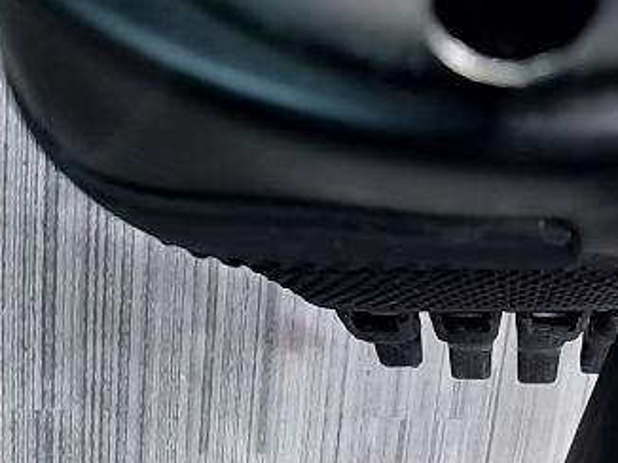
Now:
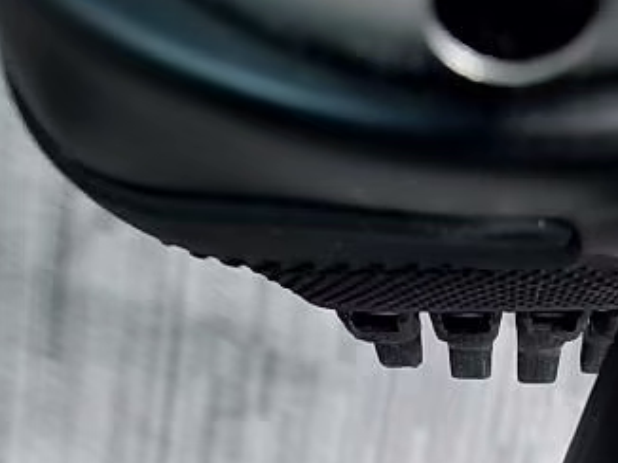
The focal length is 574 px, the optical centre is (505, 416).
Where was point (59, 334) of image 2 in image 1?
[259, 435]
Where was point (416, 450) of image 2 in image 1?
out of view
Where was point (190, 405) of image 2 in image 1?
out of view
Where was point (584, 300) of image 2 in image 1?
on the gripper
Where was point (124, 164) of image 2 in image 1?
on the gripper
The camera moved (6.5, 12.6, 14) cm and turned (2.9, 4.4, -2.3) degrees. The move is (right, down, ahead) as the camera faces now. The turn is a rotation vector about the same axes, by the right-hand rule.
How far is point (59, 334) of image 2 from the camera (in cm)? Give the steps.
In image 1: (259, 435)
Lens distortion: small
Without the rotation = (259, 435) rotated by (-2.9, -4.4, 2.3) degrees = (203, 454)
Parallax in x = 203 − 59 = 144 px
Pixels from centre = 203 − 505 = -302 px
Depth = (focal length × move right − pixels from centre × move ahead) ÷ parallax = (574 × 6.5 − (-302) × 14) ÷ 144 = (3731 − (-4228)) ÷ 144 = 7959 ÷ 144 = 55.3 cm
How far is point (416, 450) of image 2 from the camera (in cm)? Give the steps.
In image 1: out of view, so can't triangulate
Depth by eye ≈ 96.7 cm
